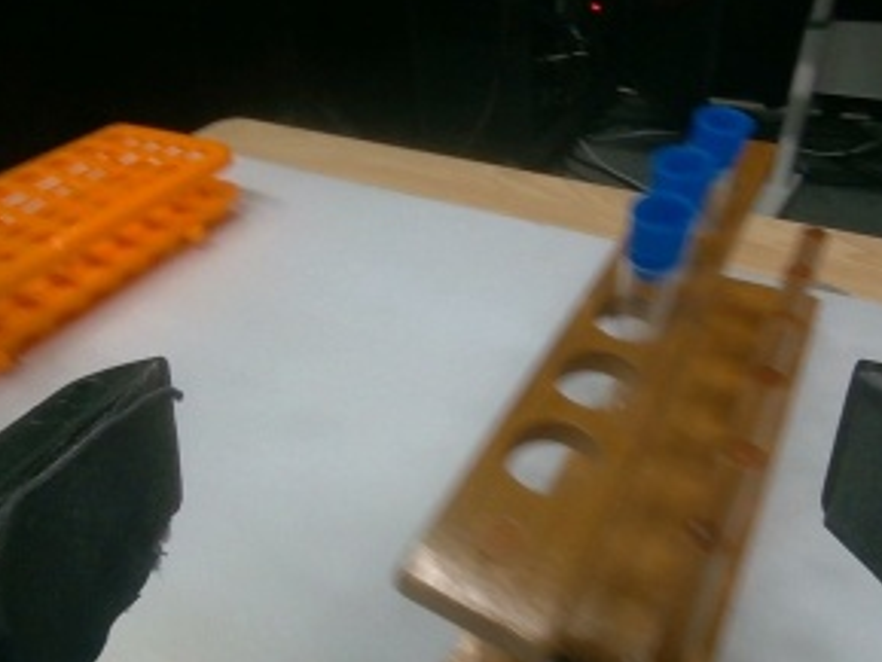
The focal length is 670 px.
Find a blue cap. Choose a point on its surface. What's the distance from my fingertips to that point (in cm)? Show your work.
Where the fingertips would meet: pixel (484, 385), depth ≈ 11.2 cm
Blue cap: pixel (721, 126), depth ≈ 20.7 cm
Ahead = object depth − fingertip depth = 20.7 − 11.2 = 9.5 cm
Right of the fingertips ≈ 8.2 cm
Down from the fingertips ≈ -7.5 cm
Straight-line distance = √(ahead² + right² + down²) = √(9.5² + 8.2² + (-7.5)²) = 14.6 cm
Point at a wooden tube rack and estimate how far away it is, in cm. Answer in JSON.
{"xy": [575, 556], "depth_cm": 13.9}
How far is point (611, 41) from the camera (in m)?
1.920
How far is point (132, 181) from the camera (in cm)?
40.4
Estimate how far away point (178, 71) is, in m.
1.436
